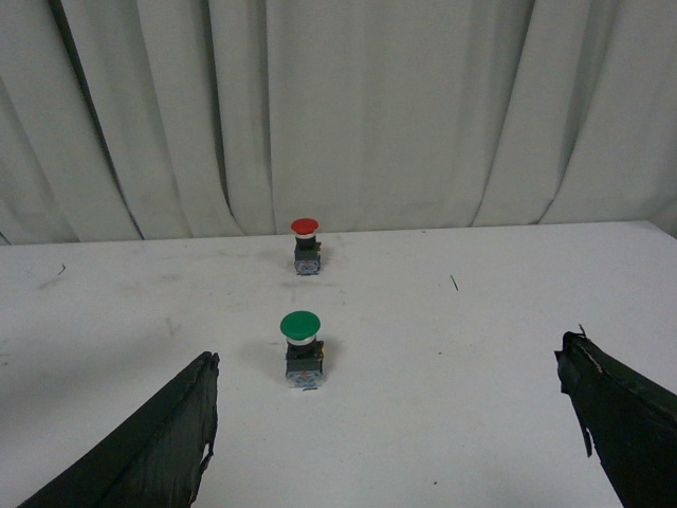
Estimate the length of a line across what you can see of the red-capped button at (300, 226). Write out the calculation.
True size ≈ 3.7 cm
Endpoints: (291, 226), (317, 226)
Size in pixels = 317 - 291 = 26 px
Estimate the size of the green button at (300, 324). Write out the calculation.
True size ≈ 3.6 cm
Endpoints: (283, 332), (317, 317)
Size in pixels = √((317 - 283)² + (332 - 317)²) = 37 px
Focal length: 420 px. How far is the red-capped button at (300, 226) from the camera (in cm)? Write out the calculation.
Distance from the camera = focal length × true size / size in pixels = 420 × 3.7 / 26 = 59.8 cm
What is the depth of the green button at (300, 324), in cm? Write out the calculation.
Distance from the camera = focal length × true size / size in pixels = 420 × 3.6 / 37 = 40.9 cm
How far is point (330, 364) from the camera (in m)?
0.46
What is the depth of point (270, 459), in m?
0.36
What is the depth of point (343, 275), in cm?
60.9
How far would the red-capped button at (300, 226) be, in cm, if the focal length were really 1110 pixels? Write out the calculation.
Distance from the camera = focal length × true size / size in pixels = 1110 × 3.7 / 26 = 158.0 cm
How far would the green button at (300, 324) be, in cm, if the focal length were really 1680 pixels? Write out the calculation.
Distance from the camera = focal length × true size / size in pixels = 1680 × 3.6 / 37 = 163.5 cm
